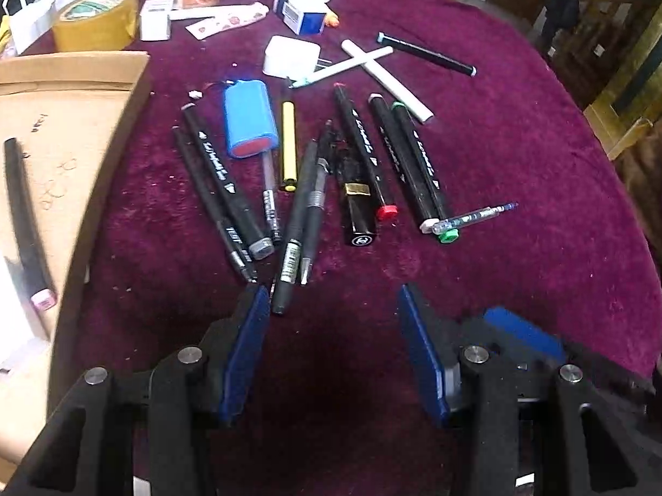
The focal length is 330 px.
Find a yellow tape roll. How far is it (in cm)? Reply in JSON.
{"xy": [100, 21], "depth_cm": 24.1}
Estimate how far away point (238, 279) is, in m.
0.18
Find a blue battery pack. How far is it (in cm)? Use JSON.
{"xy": [251, 128], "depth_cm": 22.4}
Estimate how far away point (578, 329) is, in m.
0.22
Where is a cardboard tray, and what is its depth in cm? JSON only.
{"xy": [70, 109], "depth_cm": 20.9}
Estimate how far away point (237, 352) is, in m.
0.08
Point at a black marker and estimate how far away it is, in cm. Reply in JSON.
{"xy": [260, 246], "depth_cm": 17.9}
